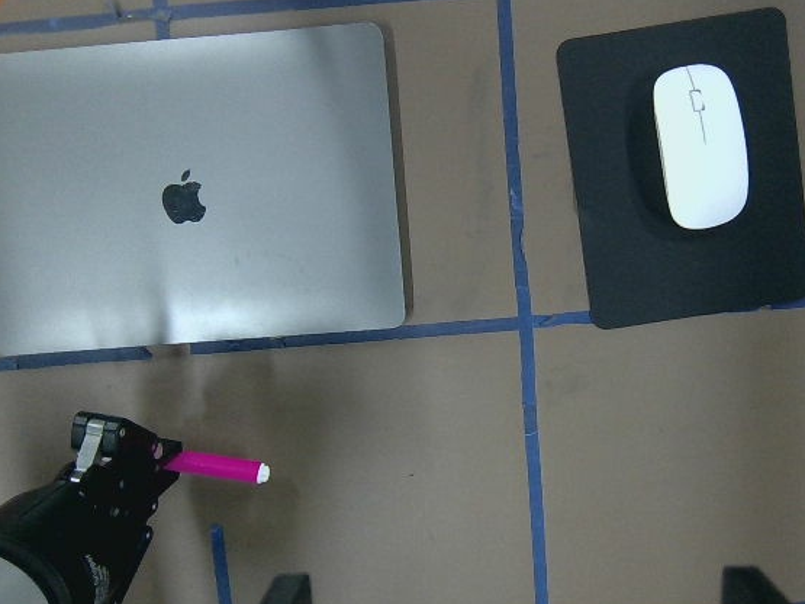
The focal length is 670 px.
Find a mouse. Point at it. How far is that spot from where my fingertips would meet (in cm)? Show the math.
Where the fingertips would meet: at (514, 590), depth ≈ 16.0 cm
Mouse: at (696, 106), depth ≈ 46.1 cm
Forward = object depth - fingertip depth = 46.1 - 16.0 = 30.1 cm
Right of the fingertips ≈ 14.6 cm
Down from the fingertips ≈ -21.9 cm
Total distance = √(forward² + right² + down²) = √(30.1² + 14.6² + (-21.9)²) = 40.0 cm
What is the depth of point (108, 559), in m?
0.357
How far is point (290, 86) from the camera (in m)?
0.477
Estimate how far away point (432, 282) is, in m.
0.496
